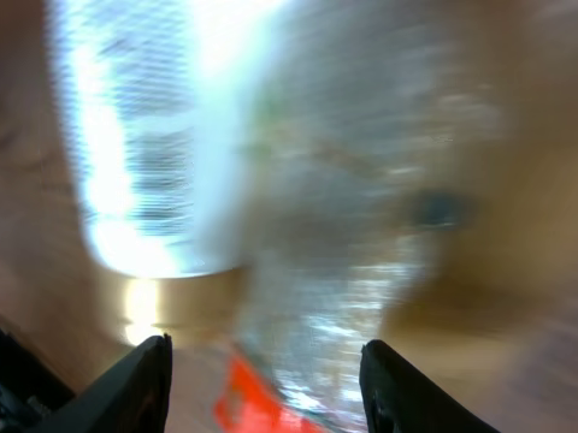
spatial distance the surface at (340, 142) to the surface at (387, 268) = 4.5cm.
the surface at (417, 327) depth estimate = 13.7cm.
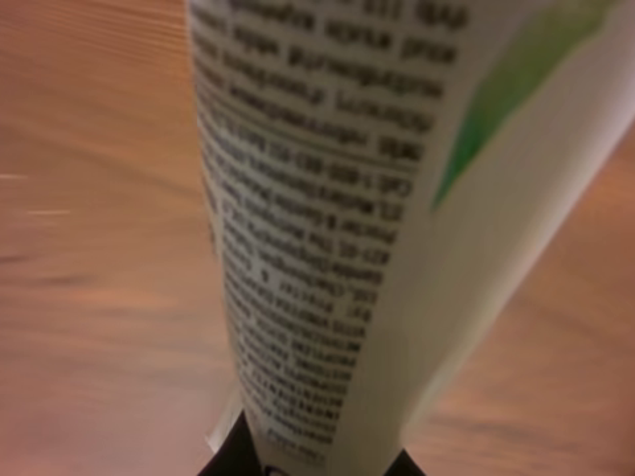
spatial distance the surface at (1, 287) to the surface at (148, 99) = 17.8cm.
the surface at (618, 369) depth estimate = 33.4cm.
